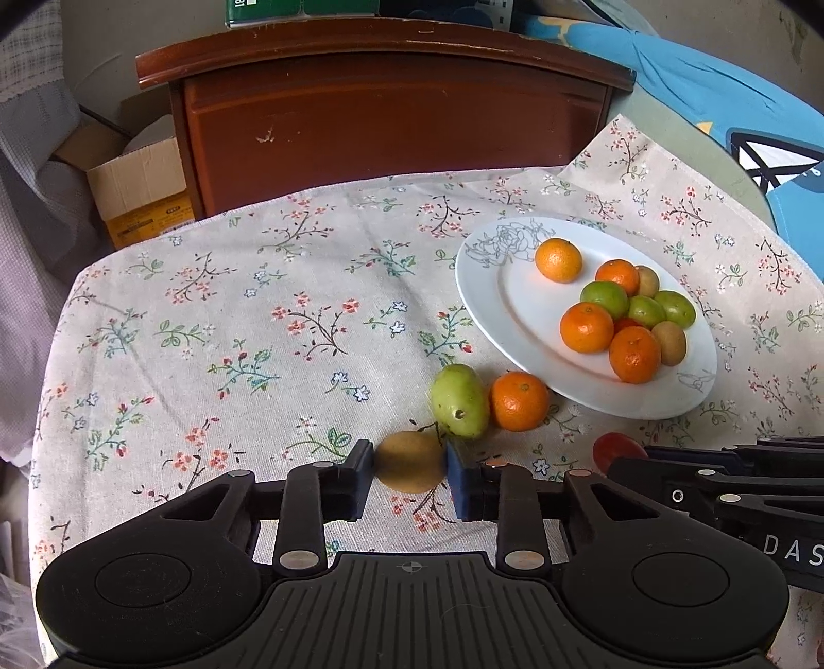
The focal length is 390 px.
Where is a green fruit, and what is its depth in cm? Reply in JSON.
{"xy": [459, 398], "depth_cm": 16.7}
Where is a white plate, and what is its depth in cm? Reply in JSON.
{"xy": [516, 307], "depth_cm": 23.5}
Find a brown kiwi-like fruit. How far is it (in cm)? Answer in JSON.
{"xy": [407, 458], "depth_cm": 14.1}
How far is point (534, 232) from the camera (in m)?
0.290
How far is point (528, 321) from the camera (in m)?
0.227
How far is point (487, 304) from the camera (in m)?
0.222
